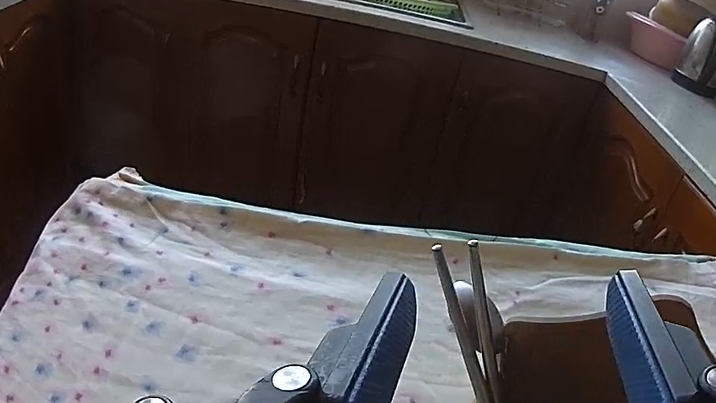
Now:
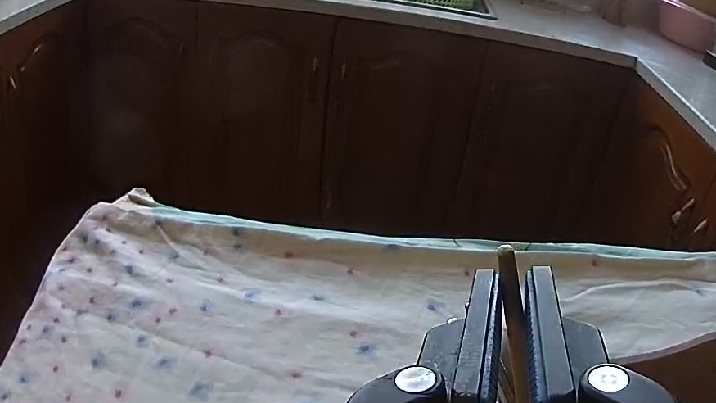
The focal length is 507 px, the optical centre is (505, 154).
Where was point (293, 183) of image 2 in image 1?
[267, 179]
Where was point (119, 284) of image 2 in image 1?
[111, 254]
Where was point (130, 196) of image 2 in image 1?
[120, 175]
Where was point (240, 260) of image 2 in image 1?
[225, 237]
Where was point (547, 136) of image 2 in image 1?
[516, 144]
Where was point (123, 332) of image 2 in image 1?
[114, 298]
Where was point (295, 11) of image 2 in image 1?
[280, 10]
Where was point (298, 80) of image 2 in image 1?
[278, 78]
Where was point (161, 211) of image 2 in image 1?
[151, 189]
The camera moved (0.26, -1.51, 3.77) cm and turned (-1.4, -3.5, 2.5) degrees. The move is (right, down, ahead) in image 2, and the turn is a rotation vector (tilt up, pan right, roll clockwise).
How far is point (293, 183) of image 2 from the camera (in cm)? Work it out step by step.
Match in image 1: (267, 179)
Lens distortion: too large to triangulate
Depth ≈ 122.9 cm
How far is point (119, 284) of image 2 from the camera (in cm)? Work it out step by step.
Match in image 1: (111, 254)
Lens distortion: too large to triangulate
Depth ≈ 31.4 cm
